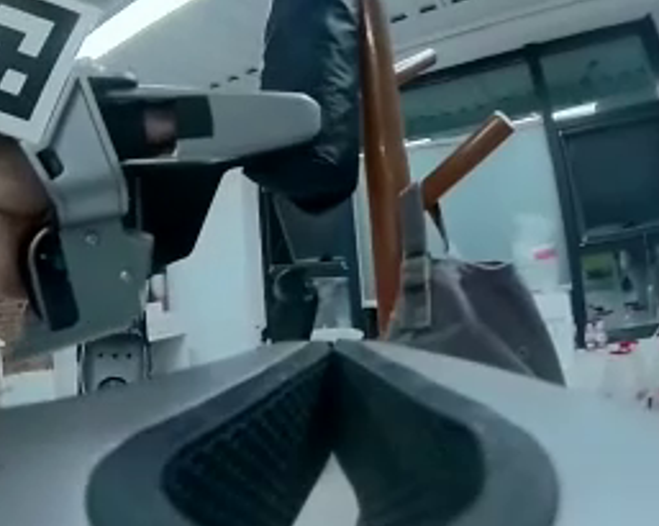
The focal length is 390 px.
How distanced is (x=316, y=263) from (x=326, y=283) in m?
0.184

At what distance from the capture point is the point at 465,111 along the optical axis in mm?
2659

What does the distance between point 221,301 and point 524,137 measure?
271.6cm

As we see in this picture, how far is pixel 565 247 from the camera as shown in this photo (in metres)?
2.291

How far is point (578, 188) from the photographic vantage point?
226.0cm

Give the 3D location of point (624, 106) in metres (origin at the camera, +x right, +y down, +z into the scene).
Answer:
(1.993, -0.930, 2.034)

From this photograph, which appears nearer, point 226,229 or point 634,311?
point 634,311

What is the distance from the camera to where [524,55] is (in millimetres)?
2320

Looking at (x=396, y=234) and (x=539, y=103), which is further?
(x=539, y=103)

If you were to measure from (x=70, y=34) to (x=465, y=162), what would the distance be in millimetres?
214

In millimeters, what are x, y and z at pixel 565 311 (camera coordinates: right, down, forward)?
(1219, 304, 1877)

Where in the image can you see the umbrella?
(314, 52)

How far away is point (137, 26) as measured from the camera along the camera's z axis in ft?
5.096

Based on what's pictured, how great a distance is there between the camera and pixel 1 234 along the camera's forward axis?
0.126m

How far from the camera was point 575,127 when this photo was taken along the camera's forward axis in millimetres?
2196

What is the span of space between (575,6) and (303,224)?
2.647 meters

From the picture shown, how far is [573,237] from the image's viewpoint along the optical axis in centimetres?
225.5

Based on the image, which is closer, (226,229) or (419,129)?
(419,129)
